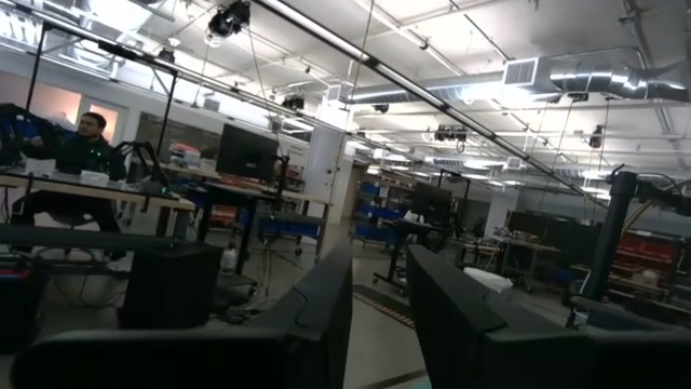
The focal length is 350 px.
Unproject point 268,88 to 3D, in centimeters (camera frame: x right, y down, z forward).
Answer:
(-138.5, -190.0, 603.5)

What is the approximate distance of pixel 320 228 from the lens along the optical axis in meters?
4.820

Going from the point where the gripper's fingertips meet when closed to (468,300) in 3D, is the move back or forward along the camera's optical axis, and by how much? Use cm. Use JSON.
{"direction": "back", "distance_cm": 4.0}

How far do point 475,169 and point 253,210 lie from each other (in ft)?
12.759

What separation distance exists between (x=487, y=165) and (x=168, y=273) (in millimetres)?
5111

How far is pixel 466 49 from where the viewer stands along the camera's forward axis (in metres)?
4.050

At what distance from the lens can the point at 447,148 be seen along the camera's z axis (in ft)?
19.083

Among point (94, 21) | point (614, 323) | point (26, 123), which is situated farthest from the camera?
point (94, 21)

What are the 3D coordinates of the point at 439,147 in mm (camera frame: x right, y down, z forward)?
(1520, -841, 5817)

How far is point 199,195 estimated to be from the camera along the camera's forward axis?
3.448 m

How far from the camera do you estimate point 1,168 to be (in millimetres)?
2127

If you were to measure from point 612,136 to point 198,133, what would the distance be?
20.905 ft

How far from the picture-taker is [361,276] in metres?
4.983

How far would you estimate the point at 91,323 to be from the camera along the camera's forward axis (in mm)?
2189

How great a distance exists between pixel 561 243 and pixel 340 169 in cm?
373.0

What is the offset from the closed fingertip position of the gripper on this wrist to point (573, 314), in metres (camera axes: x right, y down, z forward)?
(0.671, 0.334, 0.937)

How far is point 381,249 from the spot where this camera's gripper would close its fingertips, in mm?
6547

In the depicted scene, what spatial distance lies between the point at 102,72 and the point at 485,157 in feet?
19.348

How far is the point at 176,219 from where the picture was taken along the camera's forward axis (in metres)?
2.823

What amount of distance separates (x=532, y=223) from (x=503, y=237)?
0.509 meters

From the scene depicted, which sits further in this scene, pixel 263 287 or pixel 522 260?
pixel 522 260

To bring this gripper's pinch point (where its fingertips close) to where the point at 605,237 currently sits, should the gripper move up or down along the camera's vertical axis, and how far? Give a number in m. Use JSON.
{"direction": "down", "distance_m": 0.097}

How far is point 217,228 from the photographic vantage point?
15.605 ft

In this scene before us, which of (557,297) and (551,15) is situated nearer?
(551,15)

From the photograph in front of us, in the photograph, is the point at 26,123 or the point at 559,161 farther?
the point at 559,161

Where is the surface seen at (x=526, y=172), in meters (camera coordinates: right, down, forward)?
(2.917, -0.423, 5.713)

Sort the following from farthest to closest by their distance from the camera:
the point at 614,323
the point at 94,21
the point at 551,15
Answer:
the point at 94,21 > the point at 551,15 > the point at 614,323
